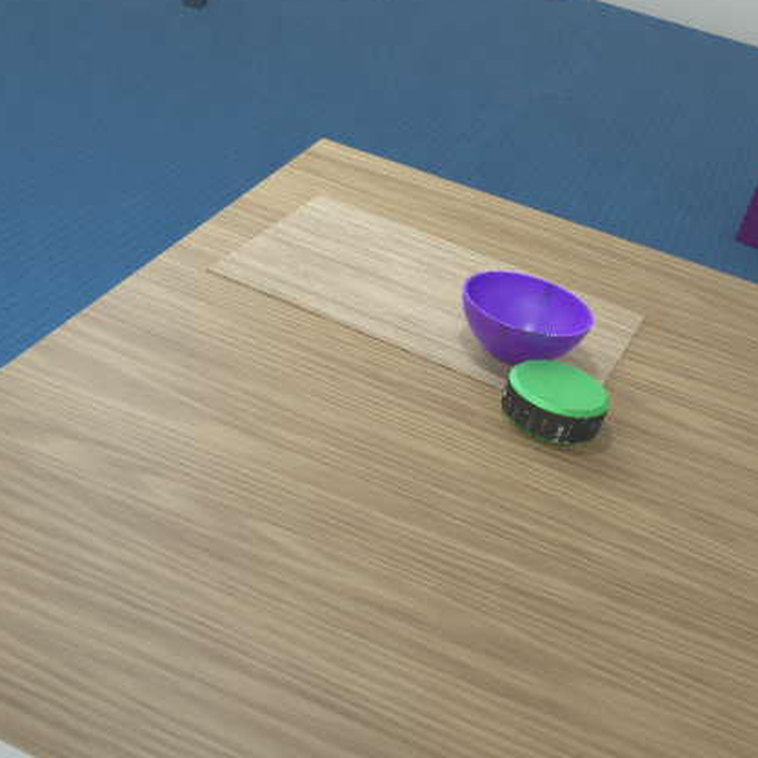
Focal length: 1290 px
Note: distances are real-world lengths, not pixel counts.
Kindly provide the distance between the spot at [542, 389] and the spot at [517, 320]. 15.8 cm
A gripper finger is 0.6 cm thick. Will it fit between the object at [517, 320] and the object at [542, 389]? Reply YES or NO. YES
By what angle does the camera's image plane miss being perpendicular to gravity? 61°
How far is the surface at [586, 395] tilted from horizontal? 0°
